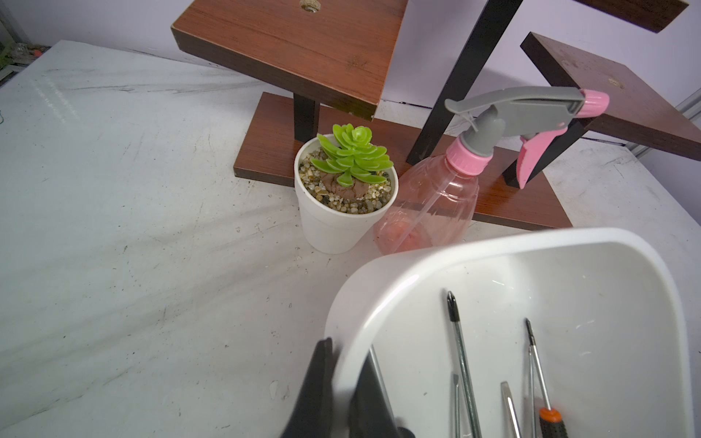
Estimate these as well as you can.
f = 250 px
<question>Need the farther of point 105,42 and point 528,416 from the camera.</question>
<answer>point 105,42</answer>
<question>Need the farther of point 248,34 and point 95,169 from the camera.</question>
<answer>point 95,169</answer>
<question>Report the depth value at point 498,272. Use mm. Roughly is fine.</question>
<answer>172</answer>
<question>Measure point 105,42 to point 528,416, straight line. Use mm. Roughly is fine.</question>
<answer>662</answer>
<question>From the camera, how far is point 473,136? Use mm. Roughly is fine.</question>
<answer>179</answer>
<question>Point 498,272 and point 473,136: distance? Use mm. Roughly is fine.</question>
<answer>92</answer>
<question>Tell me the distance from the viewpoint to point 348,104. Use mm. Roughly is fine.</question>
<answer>181</answer>
